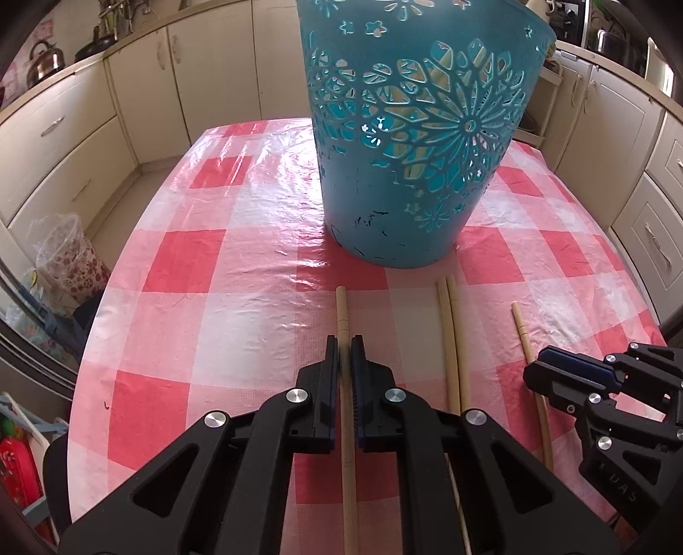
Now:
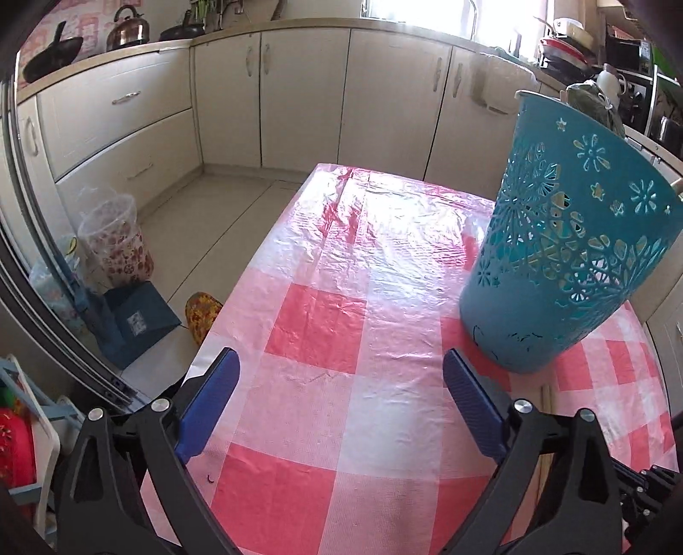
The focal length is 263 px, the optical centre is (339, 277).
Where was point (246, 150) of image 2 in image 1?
[175, 139]
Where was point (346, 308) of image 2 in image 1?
[207, 239]
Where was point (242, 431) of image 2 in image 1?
[125, 359]
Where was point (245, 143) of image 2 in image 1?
[172, 133]
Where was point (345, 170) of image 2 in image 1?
[230, 128]
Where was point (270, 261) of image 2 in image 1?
[151, 220]
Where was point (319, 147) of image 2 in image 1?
[243, 117]
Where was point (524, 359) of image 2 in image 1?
[392, 248]
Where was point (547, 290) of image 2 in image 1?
[358, 154]
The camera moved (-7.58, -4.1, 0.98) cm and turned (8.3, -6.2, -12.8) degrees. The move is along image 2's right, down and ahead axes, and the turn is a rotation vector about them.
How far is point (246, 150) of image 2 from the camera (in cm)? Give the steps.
Match in image 1: (175, 139)
Lens distortion: too large to triangulate
Estimated depth ≈ 109.3 cm
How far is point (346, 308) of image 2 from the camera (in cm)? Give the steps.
Match in image 1: (207, 239)
Lens distortion: too large to triangulate
Estimated depth ≈ 17.5 cm
